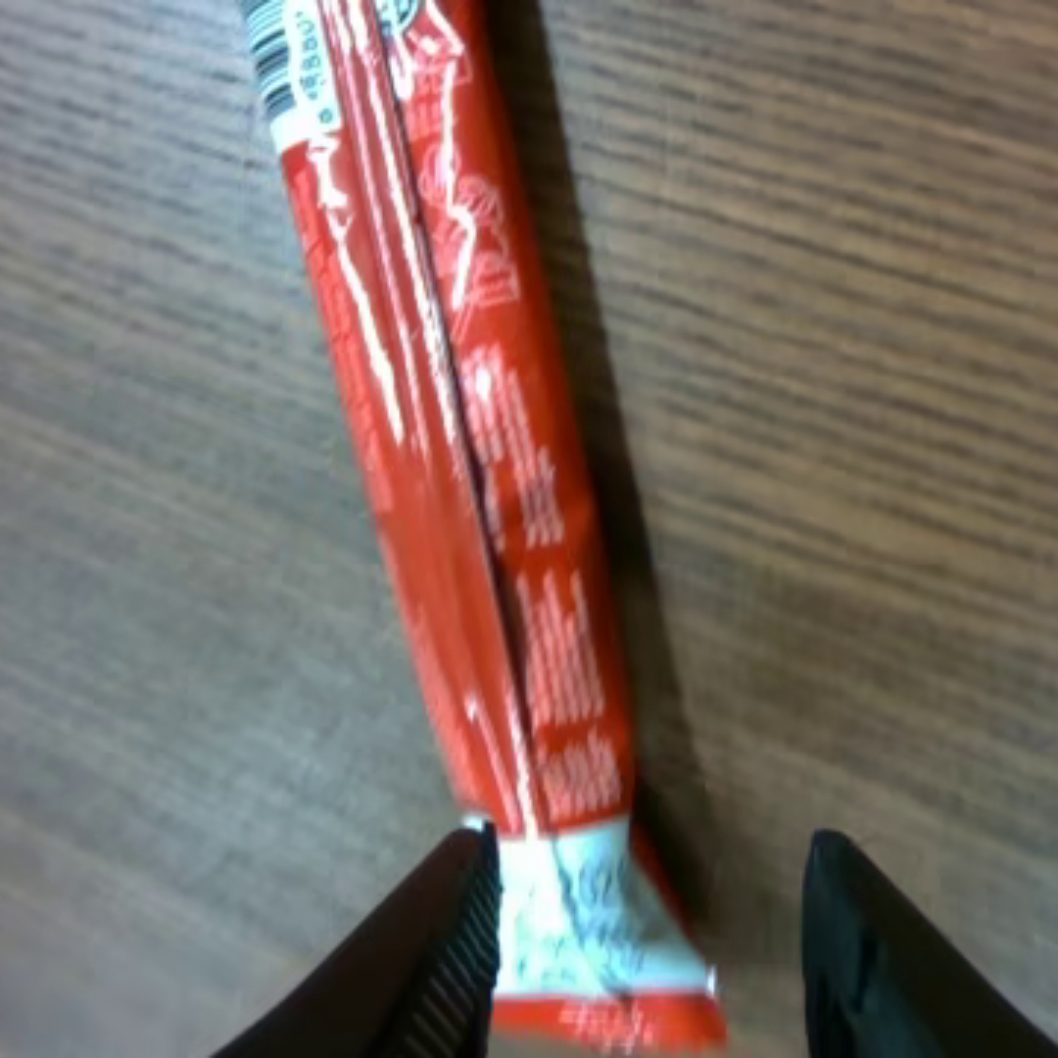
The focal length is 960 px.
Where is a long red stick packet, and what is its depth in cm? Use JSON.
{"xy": [380, 98], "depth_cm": 10.1}
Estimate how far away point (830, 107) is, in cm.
10.2
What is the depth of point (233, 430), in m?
0.128
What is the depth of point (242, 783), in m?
0.138
